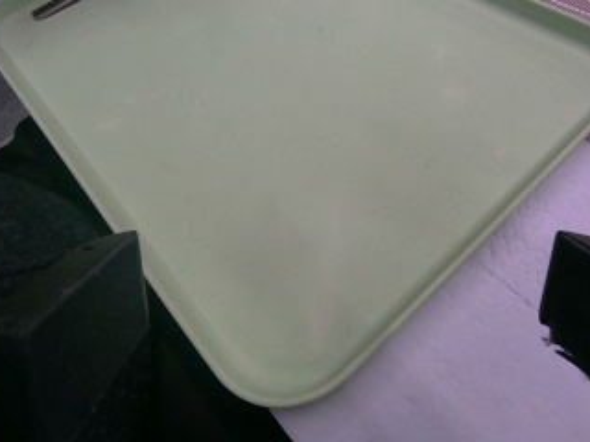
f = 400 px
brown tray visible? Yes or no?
No
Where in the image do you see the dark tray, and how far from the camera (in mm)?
There isn't a dark tray in this view.
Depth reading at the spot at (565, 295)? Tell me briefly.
The depth of the spot at (565, 295) is 84 millimetres.
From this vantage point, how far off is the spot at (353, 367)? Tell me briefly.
From the viewpoint of this photo, the spot at (353, 367) is 154 millimetres away.
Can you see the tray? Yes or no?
Yes
